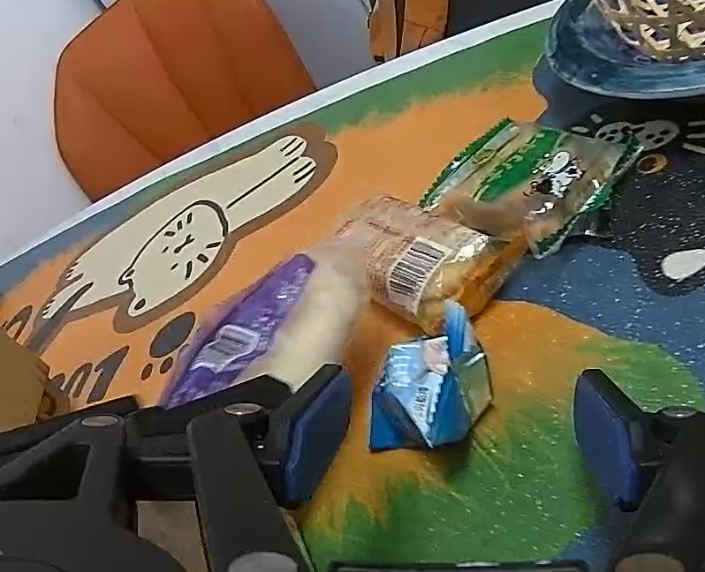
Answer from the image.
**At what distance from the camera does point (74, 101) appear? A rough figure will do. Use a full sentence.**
The depth of point (74, 101) is 107 cm.

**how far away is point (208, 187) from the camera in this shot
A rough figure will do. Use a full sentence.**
The depth at point (208, 187) is 49 cm.

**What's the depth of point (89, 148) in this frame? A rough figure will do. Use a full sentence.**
From where the picture was taken, point (89, 148) is about 108 cm away.

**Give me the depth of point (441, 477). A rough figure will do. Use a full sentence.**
From the look of it, point (441, 477) is 19 cm from the camera.

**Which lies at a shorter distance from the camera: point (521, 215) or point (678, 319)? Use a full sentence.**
Measured from the camera, the closer of point (521, 215) and point (678, 319) is point (678, 319).

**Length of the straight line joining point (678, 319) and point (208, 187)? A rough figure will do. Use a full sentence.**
A straight line from point (678, 319) to point (208, 187) would be 38 cm long.

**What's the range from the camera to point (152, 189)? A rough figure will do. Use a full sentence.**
In camera coordinates, point (152, 189) has a depth of 58 cm.

